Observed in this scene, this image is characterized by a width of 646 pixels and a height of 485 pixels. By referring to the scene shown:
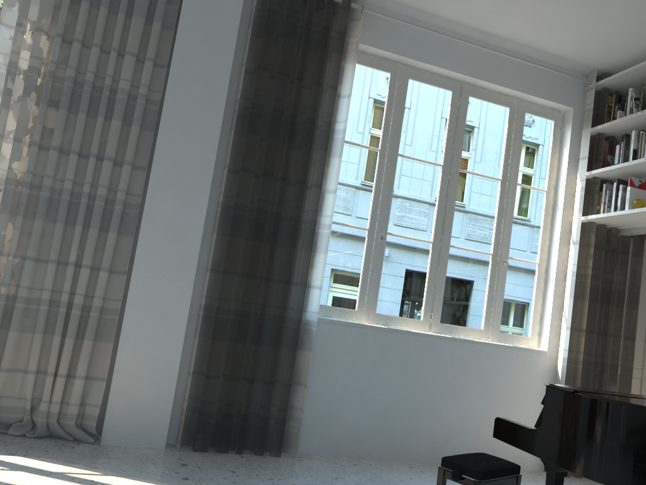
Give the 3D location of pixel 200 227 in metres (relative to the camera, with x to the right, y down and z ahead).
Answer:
(-0.78, -0.14, 3.53)

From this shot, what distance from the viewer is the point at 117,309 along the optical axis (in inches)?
133

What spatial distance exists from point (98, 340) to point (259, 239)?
1.15 metres

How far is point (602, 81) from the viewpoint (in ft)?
14.7

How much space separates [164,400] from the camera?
342cm

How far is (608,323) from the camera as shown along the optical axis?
444 cm

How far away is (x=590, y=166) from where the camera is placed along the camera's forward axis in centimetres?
457

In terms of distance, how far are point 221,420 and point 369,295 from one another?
135 cm

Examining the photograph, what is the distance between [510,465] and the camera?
2.83 m

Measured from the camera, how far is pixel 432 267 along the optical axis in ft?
14.0

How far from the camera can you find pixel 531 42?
14.1ft

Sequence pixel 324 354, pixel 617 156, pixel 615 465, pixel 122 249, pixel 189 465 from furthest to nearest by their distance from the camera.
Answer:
pixel 617 156, pixel 324 354, pixel 122 249, pixel 189 465, pixel 615 465

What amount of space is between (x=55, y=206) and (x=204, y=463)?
176 cm

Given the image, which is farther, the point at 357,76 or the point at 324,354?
the point at 357,76

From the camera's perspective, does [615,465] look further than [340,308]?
No

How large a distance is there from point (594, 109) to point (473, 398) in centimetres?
257

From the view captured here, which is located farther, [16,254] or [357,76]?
[357,76]

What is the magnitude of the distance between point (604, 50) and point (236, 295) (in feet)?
10.8

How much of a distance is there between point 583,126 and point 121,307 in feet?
12.5

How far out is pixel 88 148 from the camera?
11.3ft

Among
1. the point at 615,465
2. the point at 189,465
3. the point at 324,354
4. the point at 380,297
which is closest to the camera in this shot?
the point at 615,465

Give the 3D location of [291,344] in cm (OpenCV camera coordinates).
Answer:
(-21, 62, 366)

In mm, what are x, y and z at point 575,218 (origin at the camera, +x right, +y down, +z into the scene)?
(2015, -245, 4462)
